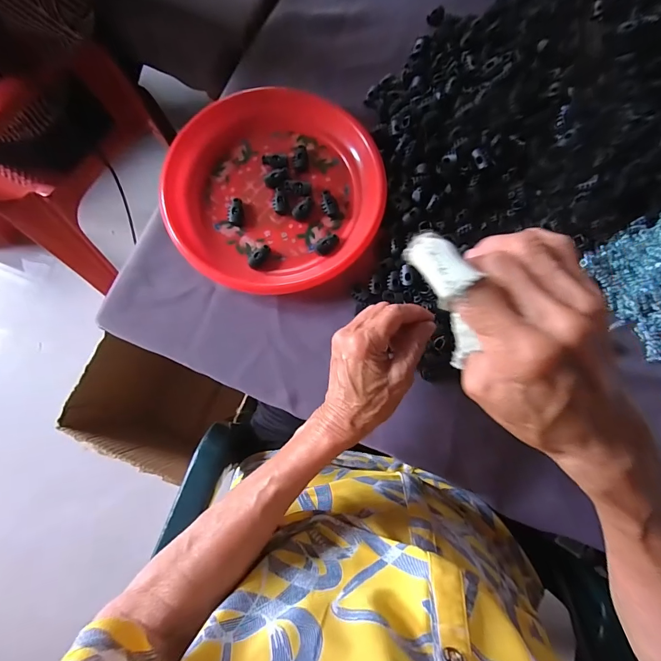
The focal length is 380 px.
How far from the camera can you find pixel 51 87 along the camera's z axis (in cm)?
53.7

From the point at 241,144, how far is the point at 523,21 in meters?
0.376

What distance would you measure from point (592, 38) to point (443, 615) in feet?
2.089

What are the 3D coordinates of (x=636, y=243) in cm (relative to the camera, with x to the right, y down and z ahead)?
(31.6, -9.0, 39.8)

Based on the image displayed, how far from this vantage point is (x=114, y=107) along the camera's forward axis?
2.020 ft

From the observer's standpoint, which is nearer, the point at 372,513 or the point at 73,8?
the point at 372,513

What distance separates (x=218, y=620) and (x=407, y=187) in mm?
410

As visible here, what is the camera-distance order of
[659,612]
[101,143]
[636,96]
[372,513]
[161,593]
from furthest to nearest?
[101,143], [636,96], [372,513], [161,593], [659,612]

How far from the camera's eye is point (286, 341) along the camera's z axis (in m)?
0.399

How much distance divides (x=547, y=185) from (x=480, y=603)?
39.3 centimetres

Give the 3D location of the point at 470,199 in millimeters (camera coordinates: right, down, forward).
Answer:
(148, -138, 406)

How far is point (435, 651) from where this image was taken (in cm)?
23.5

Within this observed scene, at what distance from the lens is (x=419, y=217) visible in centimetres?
40.8

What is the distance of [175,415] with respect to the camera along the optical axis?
773 millimetres

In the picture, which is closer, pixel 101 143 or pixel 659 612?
pixel 659 612

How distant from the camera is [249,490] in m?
0.296

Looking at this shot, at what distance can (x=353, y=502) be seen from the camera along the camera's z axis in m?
0.354

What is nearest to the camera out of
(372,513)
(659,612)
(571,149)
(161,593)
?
(659,612)

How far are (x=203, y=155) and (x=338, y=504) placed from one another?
1.274 feet

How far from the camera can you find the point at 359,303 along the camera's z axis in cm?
40.2

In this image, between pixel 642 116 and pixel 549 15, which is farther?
pixel 549 15

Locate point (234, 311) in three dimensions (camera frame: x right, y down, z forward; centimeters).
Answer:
(-10.1, -2.0, 40.4)

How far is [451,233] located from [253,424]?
316mm
